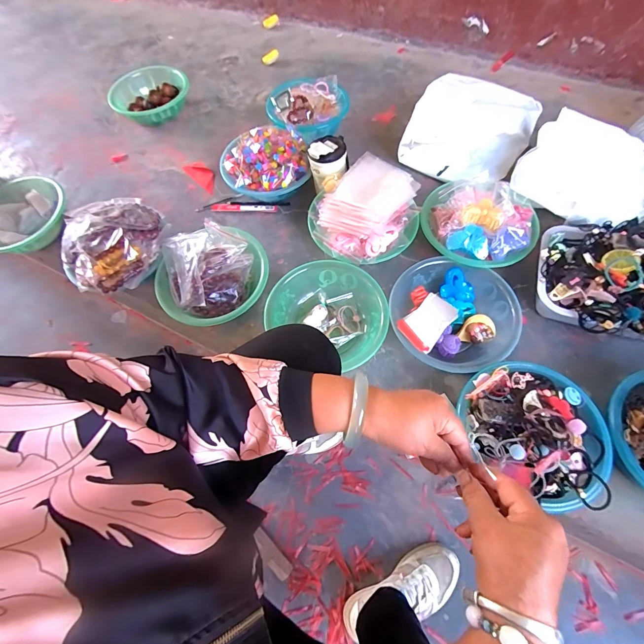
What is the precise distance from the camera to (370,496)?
2.415ft

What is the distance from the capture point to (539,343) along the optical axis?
67.6 centimetres

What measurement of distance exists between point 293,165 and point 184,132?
0.472m

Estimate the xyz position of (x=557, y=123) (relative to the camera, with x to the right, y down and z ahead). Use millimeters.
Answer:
(548, -461, 764)

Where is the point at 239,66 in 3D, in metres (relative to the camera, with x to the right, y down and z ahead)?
(-0.291, -0.903, 1.163)

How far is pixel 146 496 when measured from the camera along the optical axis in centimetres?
24.4

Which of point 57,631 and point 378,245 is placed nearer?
point 57,631

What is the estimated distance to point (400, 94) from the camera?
1.026 meters

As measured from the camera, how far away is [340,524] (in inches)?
28.20

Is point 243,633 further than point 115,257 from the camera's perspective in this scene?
No

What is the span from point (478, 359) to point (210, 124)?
103.2cm

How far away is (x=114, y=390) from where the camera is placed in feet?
0.875

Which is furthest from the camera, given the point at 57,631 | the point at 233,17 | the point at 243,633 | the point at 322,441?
the point at 233,17

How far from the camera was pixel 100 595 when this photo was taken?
0.598ft

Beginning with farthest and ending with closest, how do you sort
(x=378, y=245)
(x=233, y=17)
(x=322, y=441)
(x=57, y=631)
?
1. (x=233, y=17)
2. (x=322, y=441)
3. (x=378, y=245)
4. (x=57, y=631)

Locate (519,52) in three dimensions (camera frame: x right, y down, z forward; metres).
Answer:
(0.611, -0.834, 1.016)

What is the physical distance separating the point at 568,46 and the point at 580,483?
46.71 inches

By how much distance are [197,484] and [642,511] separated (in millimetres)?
704

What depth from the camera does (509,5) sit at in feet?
3.087

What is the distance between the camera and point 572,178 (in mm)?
767

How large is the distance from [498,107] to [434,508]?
991 millimetres

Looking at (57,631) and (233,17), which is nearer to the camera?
(57,631)

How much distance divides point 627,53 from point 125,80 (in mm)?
1520
